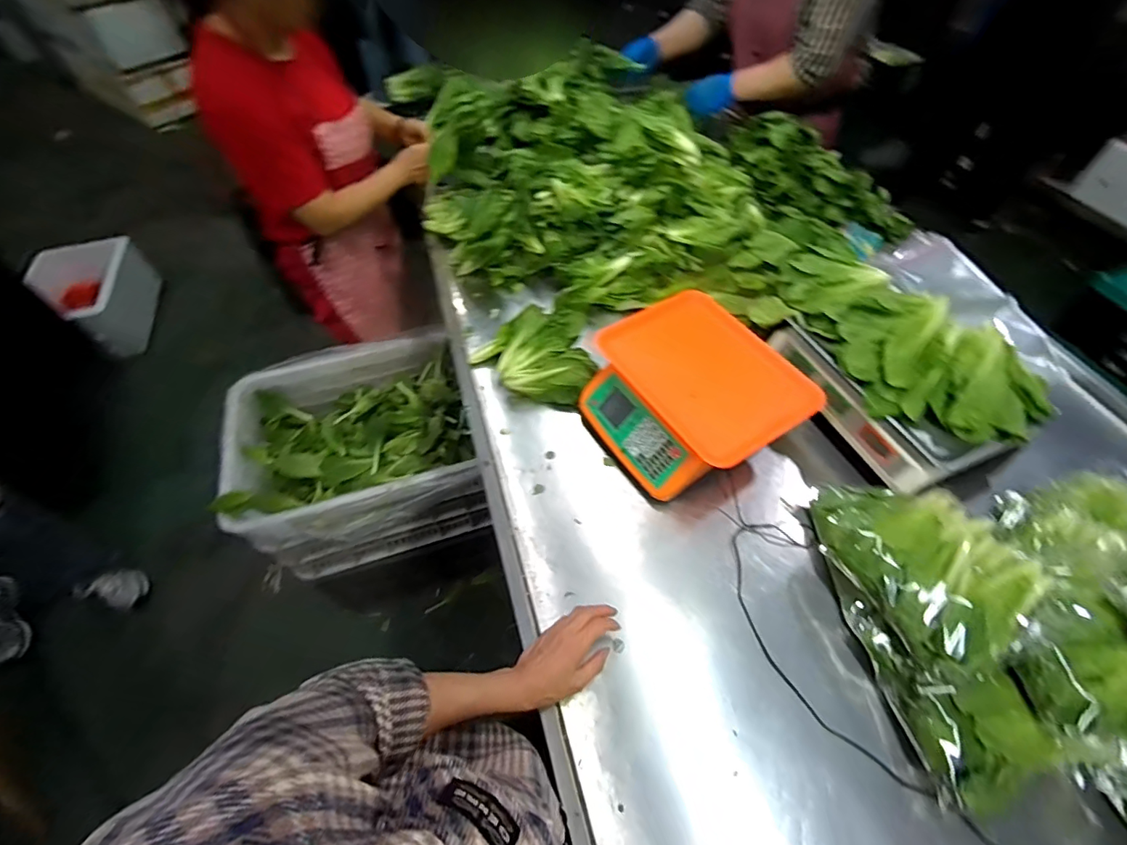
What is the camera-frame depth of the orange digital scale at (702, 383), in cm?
78.3
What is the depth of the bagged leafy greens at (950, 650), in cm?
58.8
